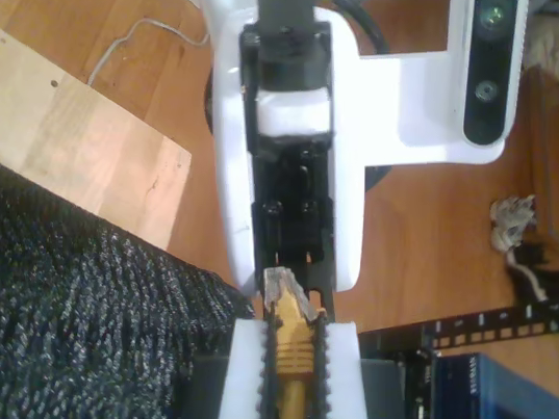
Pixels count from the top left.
* **the spot at pixel (515, 166) camera depth (meters):** 3.25
* **straight-line distance the spot at pixel (202, 252) to the spot at pixel (51, 413) (meters):** 1.34
* **3D distance between the spot at pixel (370, 199) and the spot at pixel (418, 188) (meters):** 0.35
* **distance from camera to the spot at pixel (96, 254) (meters):** 0.56
* **range to the spot at pixel (51, 413) (meters):** 0.50
* **farther from viewpoint the spot at pixel (74, 150) vs the spot at pixel (202, 252):** spot at pixel (202, 252)
* **the spot at pixel (370, 199) distance from viewpoint (meters):** 2.33
